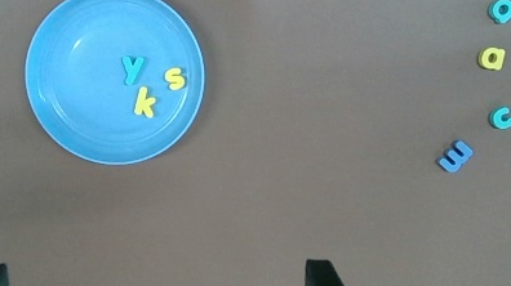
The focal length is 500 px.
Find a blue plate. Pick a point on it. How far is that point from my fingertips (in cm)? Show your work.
Where the fingertips would meet: at (159, 271), depth ≈ 16.4 cm
Blue plate: at (81, 97), depth ≈ 57.2 cm
Ahead = object depth - fingertip depth = 57.2 - 16.4 = 40.8 cm
Right of the fingertips ≈ -11.4 cm
Down from the fingertips ≈ -4.6 cm
Straight-line distance = √(ahead² + right² + down²) = √(40.8² + (-11.4)² + (-4.6)²) = 42.6 cm
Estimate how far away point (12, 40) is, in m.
0.569
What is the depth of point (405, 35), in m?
0.566
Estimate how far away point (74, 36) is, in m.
0.561
